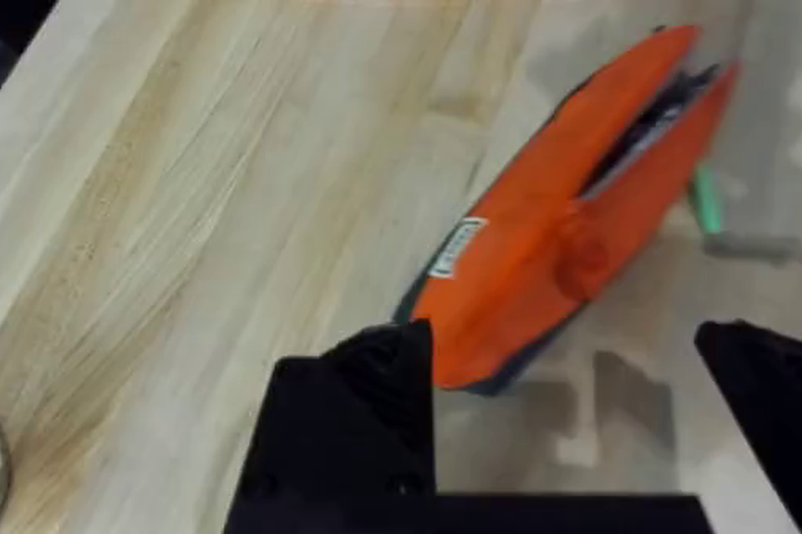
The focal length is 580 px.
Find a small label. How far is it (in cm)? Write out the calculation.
Pixel: (442, 270)
Edges: (438, 276), (475, 218)
Apparent span = sqrt((475 - 438)^2 + (276 - 218)^2) = 69 px
Real span ≈ 3.7 cm
Depth = focal length * real span / apparent span = 580 * 3.7 / 69 = 31.1 cm
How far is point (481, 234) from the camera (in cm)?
28.7
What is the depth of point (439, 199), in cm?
36.1
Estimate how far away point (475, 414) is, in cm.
32.8
